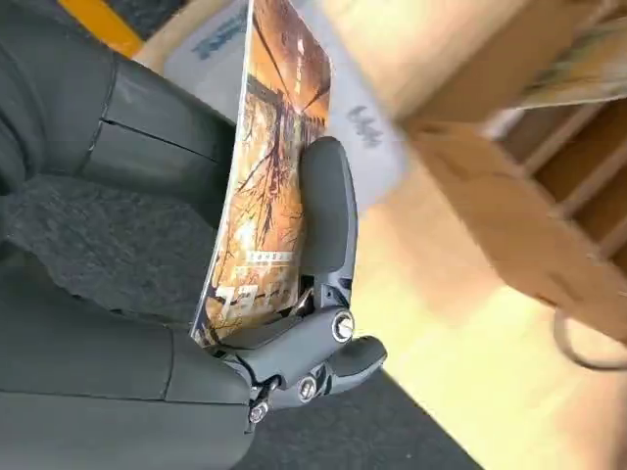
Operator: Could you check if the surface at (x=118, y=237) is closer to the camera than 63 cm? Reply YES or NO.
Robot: NO
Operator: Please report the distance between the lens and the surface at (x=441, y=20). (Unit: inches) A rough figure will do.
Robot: 10
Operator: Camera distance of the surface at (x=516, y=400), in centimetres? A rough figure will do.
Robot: 37
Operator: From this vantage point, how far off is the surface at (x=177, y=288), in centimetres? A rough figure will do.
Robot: 107
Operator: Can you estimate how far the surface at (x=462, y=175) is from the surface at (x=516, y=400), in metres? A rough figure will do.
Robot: 0.23
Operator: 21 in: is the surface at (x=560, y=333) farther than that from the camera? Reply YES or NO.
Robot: NO
